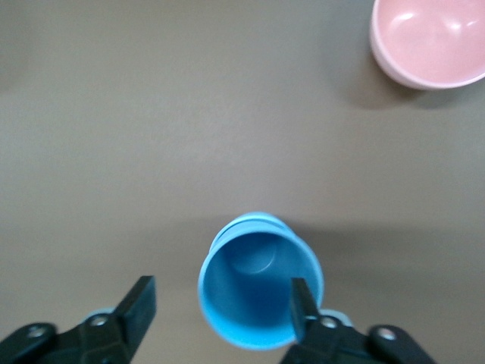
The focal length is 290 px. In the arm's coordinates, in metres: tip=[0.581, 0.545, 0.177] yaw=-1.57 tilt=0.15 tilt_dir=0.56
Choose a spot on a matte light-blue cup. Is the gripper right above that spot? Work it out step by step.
Matte light-blue cup: pixel (256, 254)
Going straight down, the gripper lands at: (245, 238)
Gap right in the picture ≈ 0.012 m
Gap up in the picture ≈ -0.017 m
Picture right, in the arm's axes = (cos(yaw), sin(yaw)) = (cos(-1.57), sin(-1.57)) = (0.001, -1.000)
Picture up, in the arm's axes = (-sin(yaw), cos(yaw)) = (1.000, 0.001)
Move = gap right × picture right + gap up × picture up = 0.012 × (0.001, -1.000) + (-0.017) × (1.000, 0.001) = (-0.017, -0.012) m
New position = tip + move = (0.581, 0.545) + (-0.017, -0.012) = (0.564, 0.533) m
Distance to move = √((-0.017)² + (-0.012)²) = 0.021 m
Lined up (within 0.02 m)? 0.021 ≥ 0.02, so no
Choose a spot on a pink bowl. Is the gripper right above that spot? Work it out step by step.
Pink bowl: pixel (427, 42)
Going straight down, the gripper lands at: (245, 238)
Gap right in the picture ≈ 0.204 m
Gap up in the picture ≈ 0.216 m
Picture right, in the arm's axes = (cos(yaw), sin(yaw)) = (cos(-1.57), sin(-1.57)) = (0.001, -1.000)
Picture up, in the arm's axes = (-sin(yaw), cos(yaw)) = (1.000, 0.001)
Move = gap right × picture right + gap up × picture up = 0.204 × (0.001, -1.000) + 0.216 × (1.000, 0.001) = (0.216, -0.204) m
New position = tip + move = (0.581, 0.545) + (0.216, -0.204) = (0.797, 0.341) m
Distance to move = √(0.216² + (-0.204)²) = 0.297 m
Lined up (within 0.02 m)? 0.297 ≥ 0.02, so no
